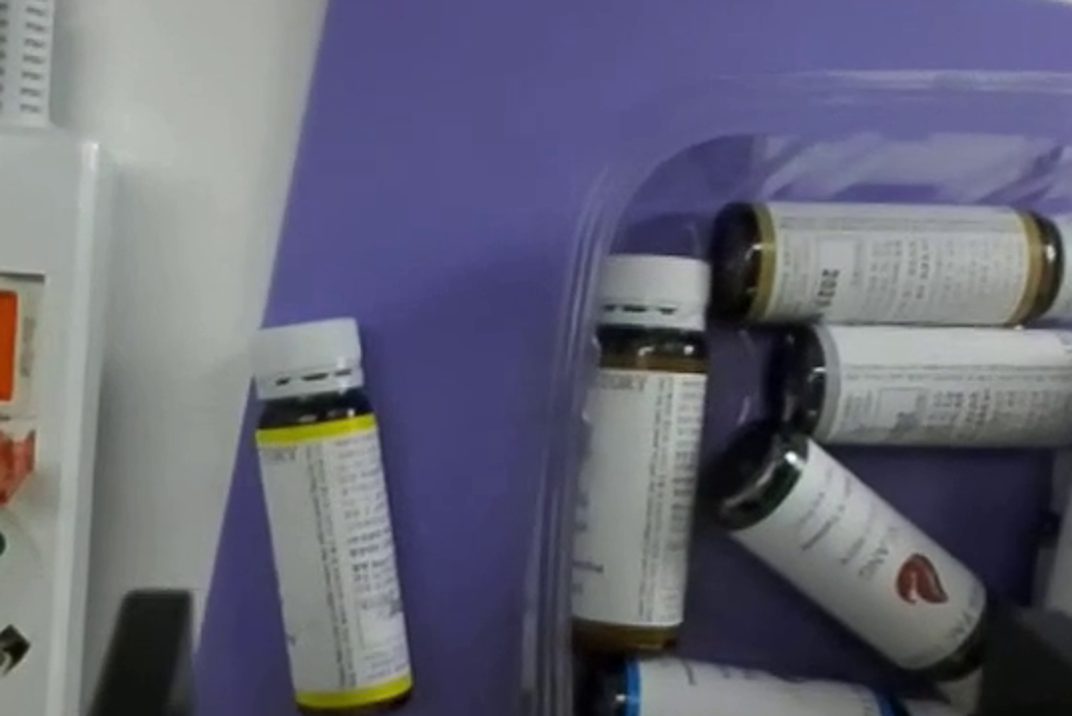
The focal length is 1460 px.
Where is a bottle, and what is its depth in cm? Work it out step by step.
Position in the image: (813, 262)
Edge pixels: (922, 206), (922, 324)
Apparent size = 324 - 206 = 118 px
Actual size ≈ 2.3 cm
Depth = focal length * actual size / apparent size = 1460 * 2.3 / 118 = 28.5 cm
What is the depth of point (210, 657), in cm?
30.6
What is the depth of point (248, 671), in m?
0.307
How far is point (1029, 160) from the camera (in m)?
0.304
